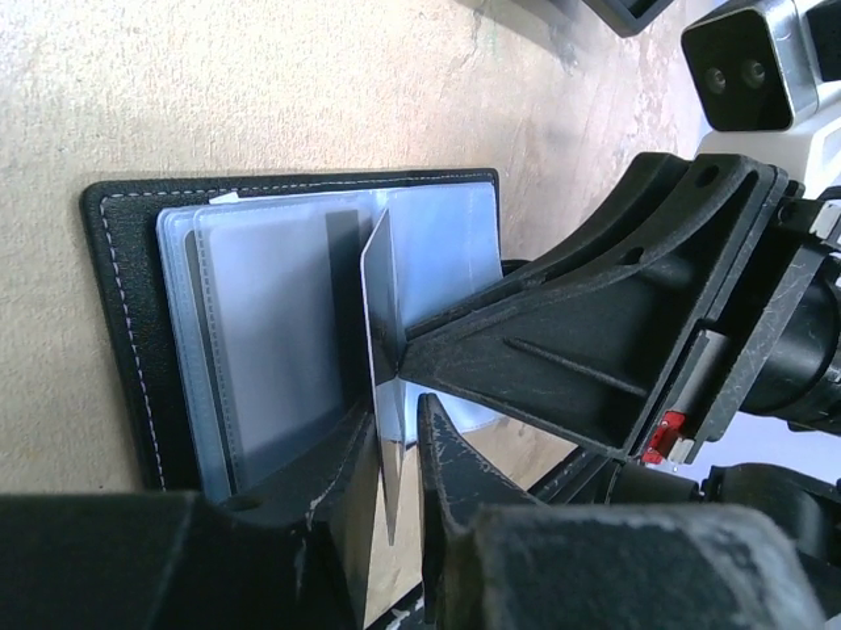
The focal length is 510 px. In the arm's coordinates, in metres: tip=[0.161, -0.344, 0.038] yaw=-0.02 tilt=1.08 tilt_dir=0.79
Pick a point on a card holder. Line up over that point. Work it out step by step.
Card holder: at (121, 210)
Going straight down, the gripper lands at: (334, 389)
Gap right in the image ≈ -0.063 m
Gap up in the image ≈ 0.053 m
Image right, in the arm's axes = (cos(yaw), sin(yaw)) = (cos(-0.02), sin(-0.02)) = (1.000, -0.020)
Image up, in the arm's axes = (-sin(yaw), cos(yaw)) = (0.020, 1.000)
Move = gap right × image right + gap up × image up = -0.063 × (1.000, -0.020) + 0.053 × (0.020, 1.000) = (-0.062, 0.054) m
New position = tip + move = (0.161, -0.344) + (-0.062, 0.054) = (0.099, -0.290) m
Length of the move = √((-0.062)² + 0.054²) = 0.082 m
Lined up already (within 0.02 m)? 0.082 ≥ 0.02, so no
